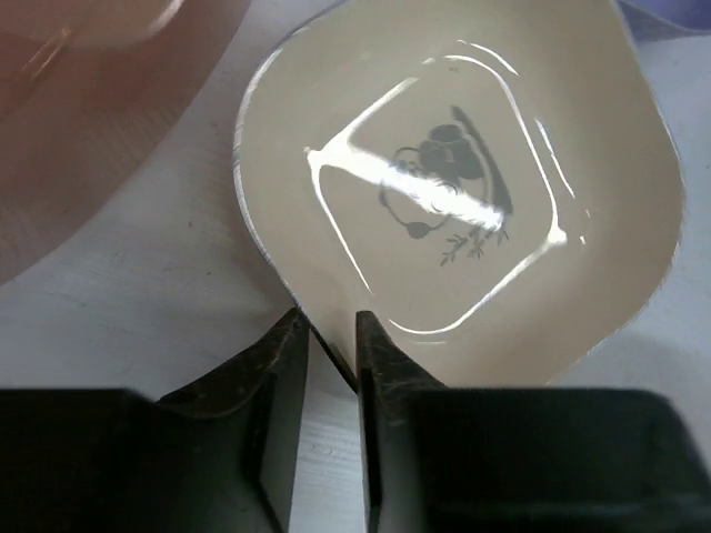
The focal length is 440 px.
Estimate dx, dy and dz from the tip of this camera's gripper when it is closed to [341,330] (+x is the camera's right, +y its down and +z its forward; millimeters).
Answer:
(3, 5, 12)

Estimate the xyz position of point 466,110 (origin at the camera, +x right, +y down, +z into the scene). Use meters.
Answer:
(0.048, -0.065, 0.177)

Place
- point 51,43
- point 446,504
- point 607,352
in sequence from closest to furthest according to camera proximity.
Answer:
point 446,504 < point 51,43 < point 607,352

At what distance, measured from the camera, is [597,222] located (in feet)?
0.628

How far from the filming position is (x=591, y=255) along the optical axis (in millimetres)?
190

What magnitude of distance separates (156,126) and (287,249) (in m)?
0.063

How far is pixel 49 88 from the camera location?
14.3 cm

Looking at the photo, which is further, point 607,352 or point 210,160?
point 607,352

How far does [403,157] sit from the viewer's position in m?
0.170

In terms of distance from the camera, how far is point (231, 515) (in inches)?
2.78

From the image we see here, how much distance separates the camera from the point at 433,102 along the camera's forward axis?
17.3 cm

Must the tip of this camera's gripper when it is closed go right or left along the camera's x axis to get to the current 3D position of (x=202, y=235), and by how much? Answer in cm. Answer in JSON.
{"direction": "left", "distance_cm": 4.7}

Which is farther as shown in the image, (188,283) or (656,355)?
(656,355)

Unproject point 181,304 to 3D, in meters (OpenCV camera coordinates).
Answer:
(-0.060, 0.012, 0.156)

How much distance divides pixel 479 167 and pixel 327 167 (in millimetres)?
65

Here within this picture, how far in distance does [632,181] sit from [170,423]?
0.214 m

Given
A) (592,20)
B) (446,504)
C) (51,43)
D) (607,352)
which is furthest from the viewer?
(607,352)

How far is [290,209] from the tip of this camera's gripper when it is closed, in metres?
0.043

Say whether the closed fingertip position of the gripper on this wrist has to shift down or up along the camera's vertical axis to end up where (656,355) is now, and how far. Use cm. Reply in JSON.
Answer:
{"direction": "down", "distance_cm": 2.5}

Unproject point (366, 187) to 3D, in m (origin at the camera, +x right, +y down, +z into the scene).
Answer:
(0.007, -0.032, 0.166)

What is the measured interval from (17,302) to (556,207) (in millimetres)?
209

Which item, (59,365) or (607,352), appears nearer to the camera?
(59,365)

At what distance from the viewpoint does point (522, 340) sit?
180mm

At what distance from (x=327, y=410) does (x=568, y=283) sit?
0.378 feet

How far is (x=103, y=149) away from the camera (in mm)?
148

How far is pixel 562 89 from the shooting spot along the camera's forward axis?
17.9 centimetres

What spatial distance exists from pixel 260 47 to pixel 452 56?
0.075m
